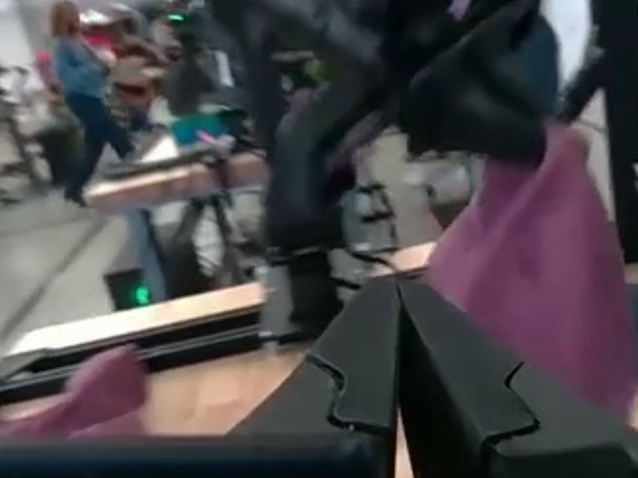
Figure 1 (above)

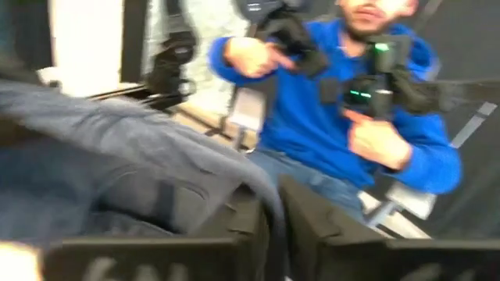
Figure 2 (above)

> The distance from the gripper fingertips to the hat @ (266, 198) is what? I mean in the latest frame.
Something like 24 mm.
